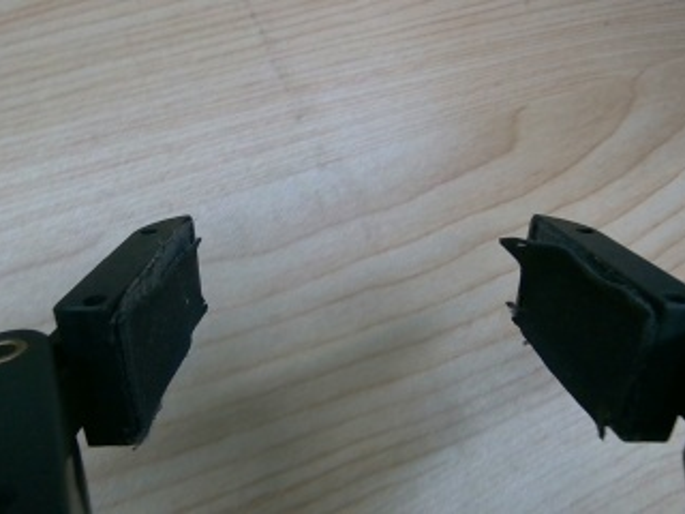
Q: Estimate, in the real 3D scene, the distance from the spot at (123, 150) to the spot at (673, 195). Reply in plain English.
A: Somewhere around 17.3 cm.
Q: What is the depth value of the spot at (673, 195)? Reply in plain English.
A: Estimated at 15.5 cm.
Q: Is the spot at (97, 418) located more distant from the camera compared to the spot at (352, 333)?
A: no
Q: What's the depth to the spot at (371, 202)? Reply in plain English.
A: I'd estimate 13.7 cm.
